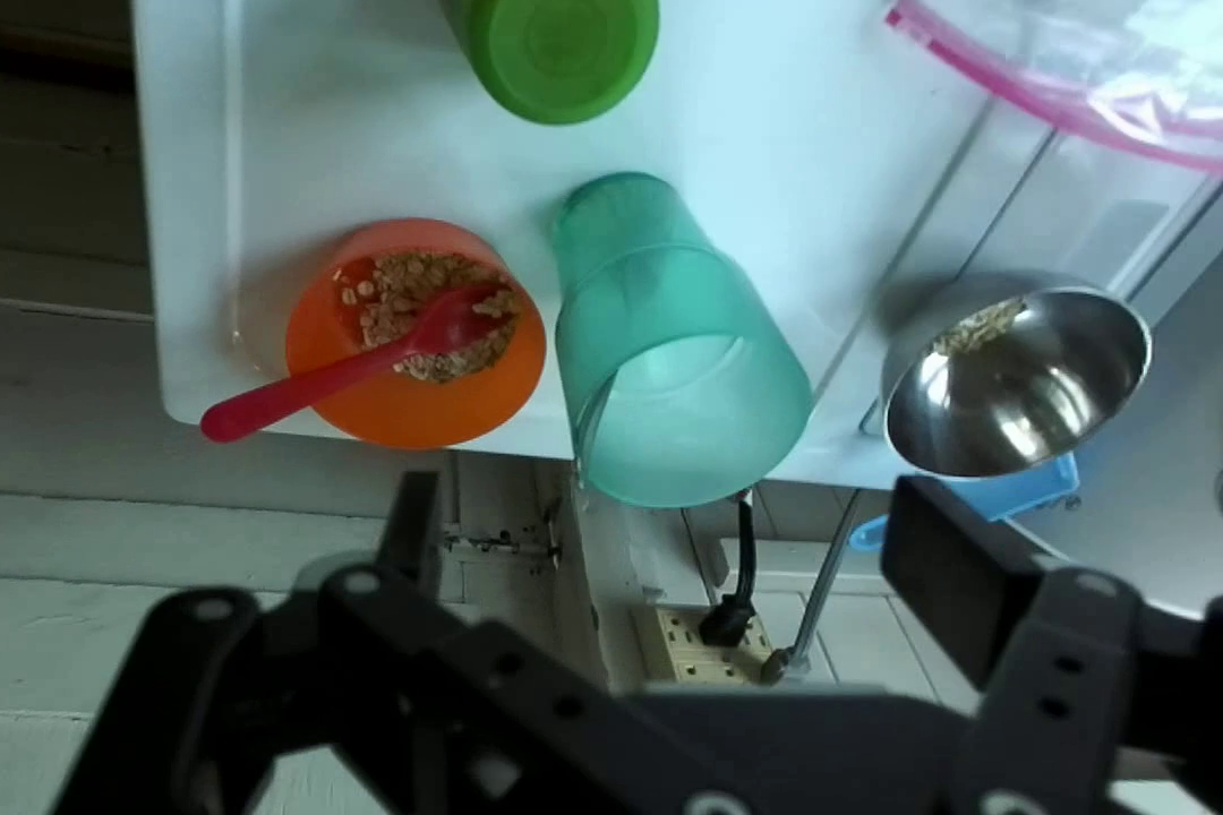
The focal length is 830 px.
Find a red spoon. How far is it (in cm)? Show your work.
Position in the image: (450, 326)
Edges: (200, 428), (473, 311)
Span in the image = sqrt((473 - 200)^2 + (428 - 311)^2) = 297 px
Physical span ≈ 13.5 cm
Distance from the camera = focal length * physical span / span in the image = 830 * 13.5 / 297 = 37.7 cm
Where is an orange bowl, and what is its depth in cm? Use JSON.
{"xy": [410, 414], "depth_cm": 42.6}
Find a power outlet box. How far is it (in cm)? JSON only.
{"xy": [682, 660], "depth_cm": 55.0}
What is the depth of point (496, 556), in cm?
70.3
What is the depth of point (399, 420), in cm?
42.3
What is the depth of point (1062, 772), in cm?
7.4
